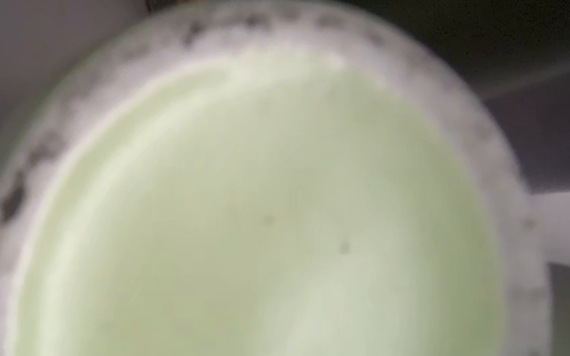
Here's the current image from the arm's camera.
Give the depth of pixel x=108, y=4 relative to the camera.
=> The camera is 13.6 cm from pixel x=108, y=4.
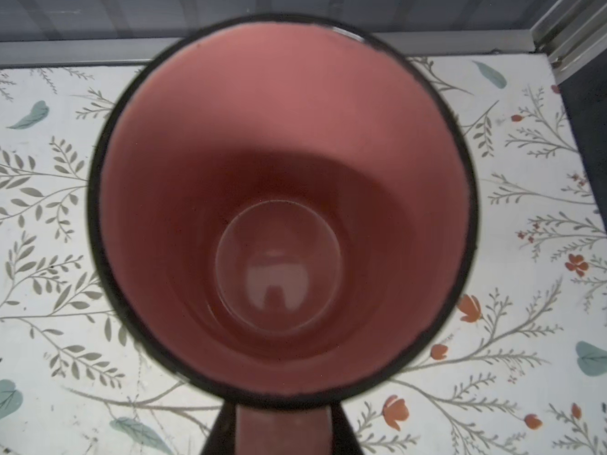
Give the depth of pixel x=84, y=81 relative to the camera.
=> The camera is 19.8 cm from pixel x=84, y=81.
